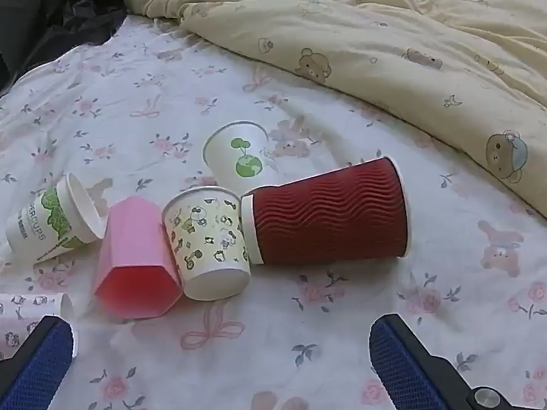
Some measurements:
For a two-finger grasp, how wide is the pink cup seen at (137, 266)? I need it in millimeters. roughly 59 mm
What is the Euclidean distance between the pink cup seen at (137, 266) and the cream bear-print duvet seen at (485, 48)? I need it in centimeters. roughly 56.9 cm
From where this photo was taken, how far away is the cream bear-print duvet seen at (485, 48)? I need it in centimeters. roughly 43.8 cm
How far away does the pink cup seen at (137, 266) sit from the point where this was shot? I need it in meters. roughly 0.268 m
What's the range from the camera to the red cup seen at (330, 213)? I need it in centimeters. roughly 28.0 cm
